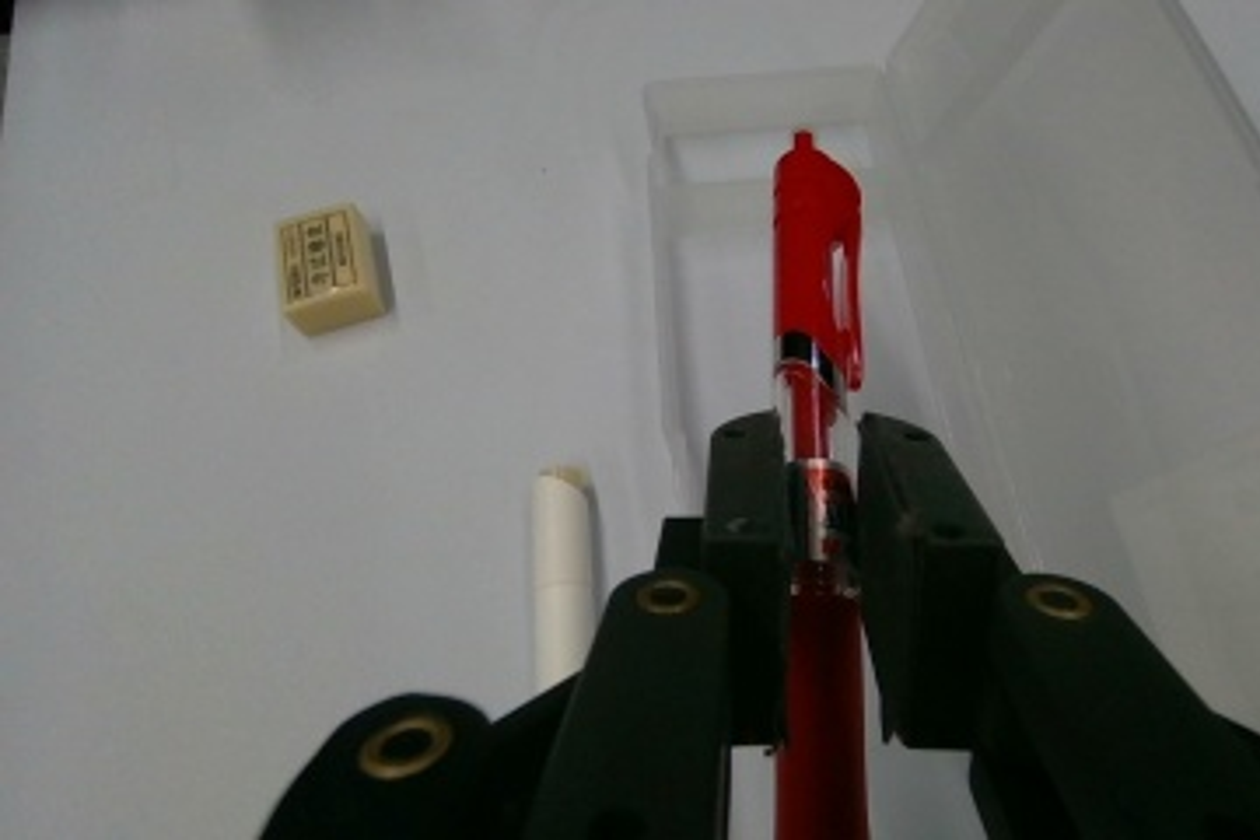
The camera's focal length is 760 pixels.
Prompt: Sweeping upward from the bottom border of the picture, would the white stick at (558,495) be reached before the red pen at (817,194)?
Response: yes

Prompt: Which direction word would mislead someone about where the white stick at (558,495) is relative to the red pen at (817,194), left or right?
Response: right

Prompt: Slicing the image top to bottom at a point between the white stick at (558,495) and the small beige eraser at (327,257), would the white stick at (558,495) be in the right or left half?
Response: right

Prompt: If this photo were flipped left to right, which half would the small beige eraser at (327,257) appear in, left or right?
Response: right

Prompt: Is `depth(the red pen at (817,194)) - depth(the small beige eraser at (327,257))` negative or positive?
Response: negative

